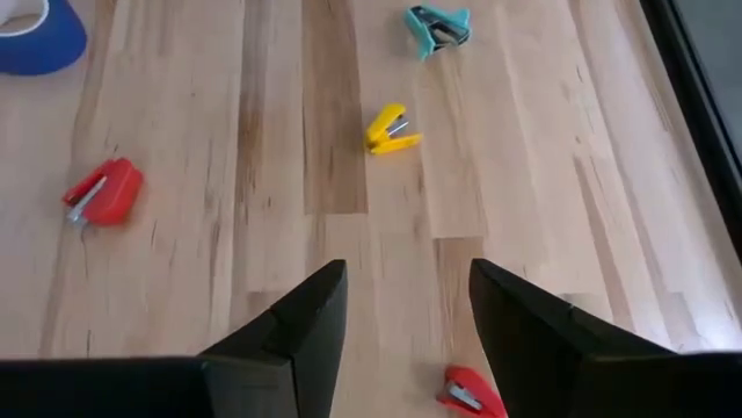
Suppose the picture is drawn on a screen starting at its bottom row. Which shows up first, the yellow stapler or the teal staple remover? the yellow stapler
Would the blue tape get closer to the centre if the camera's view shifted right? no
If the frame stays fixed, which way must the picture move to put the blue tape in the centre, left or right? right
